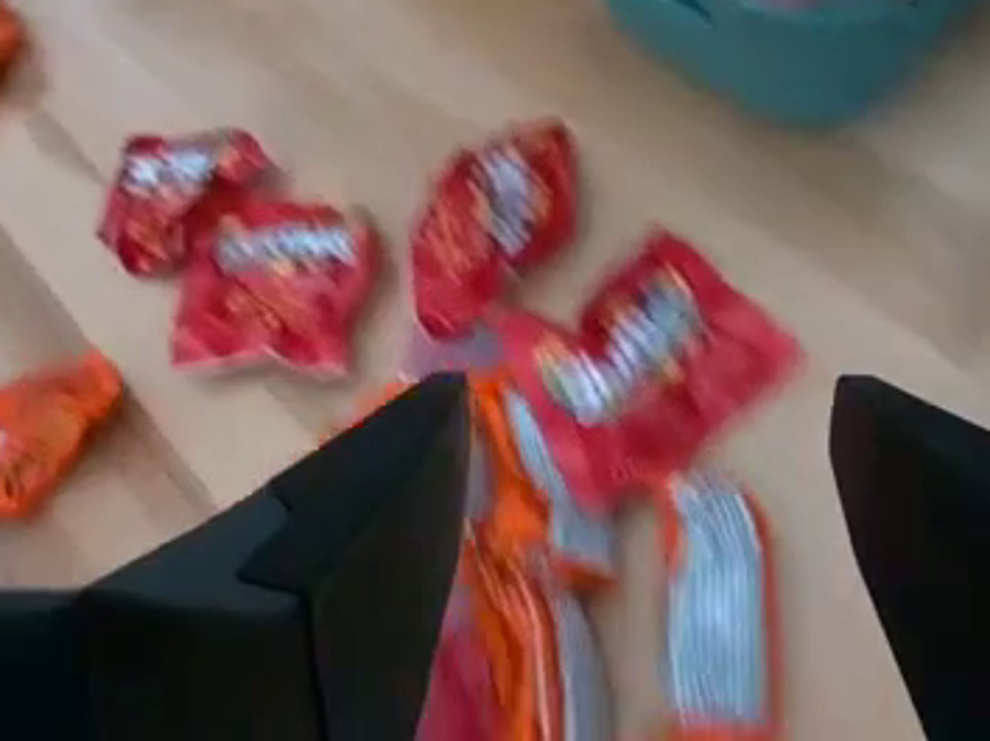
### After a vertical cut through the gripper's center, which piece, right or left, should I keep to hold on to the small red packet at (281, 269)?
Left

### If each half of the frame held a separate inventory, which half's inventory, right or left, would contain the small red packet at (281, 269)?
Left

